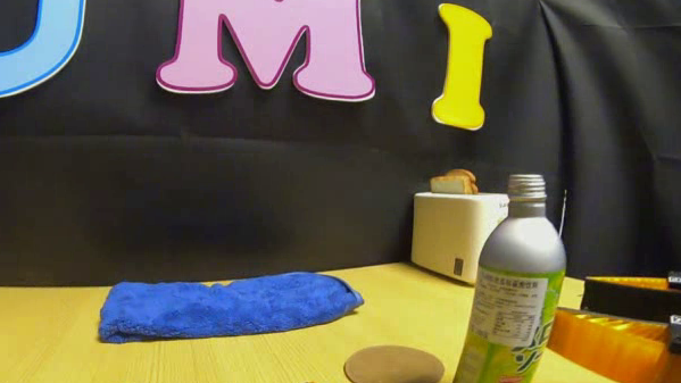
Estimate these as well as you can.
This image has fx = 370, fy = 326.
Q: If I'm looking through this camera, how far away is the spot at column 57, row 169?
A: 404 millimetres
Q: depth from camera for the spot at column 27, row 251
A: 398 millimetres
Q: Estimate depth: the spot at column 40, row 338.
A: 265 millimetres
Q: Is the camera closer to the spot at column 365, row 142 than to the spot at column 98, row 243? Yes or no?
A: No
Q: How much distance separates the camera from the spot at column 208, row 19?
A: 475 millimetres
